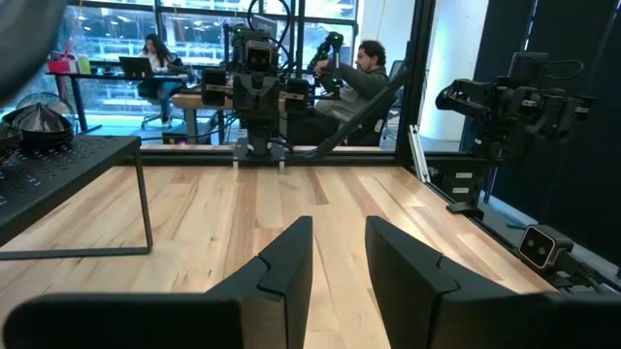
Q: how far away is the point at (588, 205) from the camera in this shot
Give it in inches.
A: Approximately 74.9 in.
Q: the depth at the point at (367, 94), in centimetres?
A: Approximately 197.9 cm.
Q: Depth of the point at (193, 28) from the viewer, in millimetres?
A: Approximately 3813 mm.
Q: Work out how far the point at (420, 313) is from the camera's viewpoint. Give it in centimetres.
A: Approximately 6.6 cm.
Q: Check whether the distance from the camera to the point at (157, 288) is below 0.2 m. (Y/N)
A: N.
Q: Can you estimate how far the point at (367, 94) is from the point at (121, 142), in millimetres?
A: Approximately 1799 mm.
